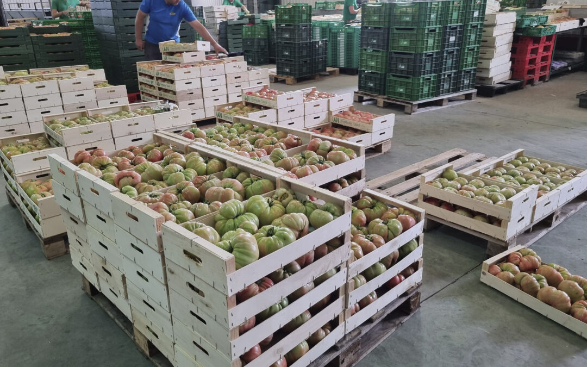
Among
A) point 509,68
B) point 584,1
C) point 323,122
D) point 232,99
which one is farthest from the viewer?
point 584,1

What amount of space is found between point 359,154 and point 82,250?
7.67ft

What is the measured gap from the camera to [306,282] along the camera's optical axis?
2398mm

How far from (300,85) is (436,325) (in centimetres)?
997

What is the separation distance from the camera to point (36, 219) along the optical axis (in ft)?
13.8

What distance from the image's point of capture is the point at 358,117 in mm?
6711

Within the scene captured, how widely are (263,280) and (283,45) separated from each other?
11.1 metres

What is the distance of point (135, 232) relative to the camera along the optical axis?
2.47m

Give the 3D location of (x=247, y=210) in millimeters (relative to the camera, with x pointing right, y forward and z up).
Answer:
(-273, 2604, -160)

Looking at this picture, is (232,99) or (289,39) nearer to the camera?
(232,99)

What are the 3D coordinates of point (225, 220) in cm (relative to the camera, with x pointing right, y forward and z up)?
(-38, 250, -21)

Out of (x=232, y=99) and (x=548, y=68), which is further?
(x=548, y=68)

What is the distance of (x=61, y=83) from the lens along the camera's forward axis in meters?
6.88

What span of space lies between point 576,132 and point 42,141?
8327mm

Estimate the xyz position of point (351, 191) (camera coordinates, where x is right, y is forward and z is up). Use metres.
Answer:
(0.47, 3.63, -0.07)

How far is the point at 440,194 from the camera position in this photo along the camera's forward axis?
432cm

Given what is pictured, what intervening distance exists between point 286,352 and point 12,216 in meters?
4.20

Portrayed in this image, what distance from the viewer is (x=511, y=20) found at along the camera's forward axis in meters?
10.5

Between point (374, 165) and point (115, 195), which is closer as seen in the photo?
point (115, 195)

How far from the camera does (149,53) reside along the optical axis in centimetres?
916

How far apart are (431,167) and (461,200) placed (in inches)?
89.8

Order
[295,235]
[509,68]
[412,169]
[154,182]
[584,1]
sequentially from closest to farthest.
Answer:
[295,235] → [154,182] → [412,169] → [509,68] → [584,1]

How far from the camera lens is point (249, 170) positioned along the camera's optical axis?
3.12 metres
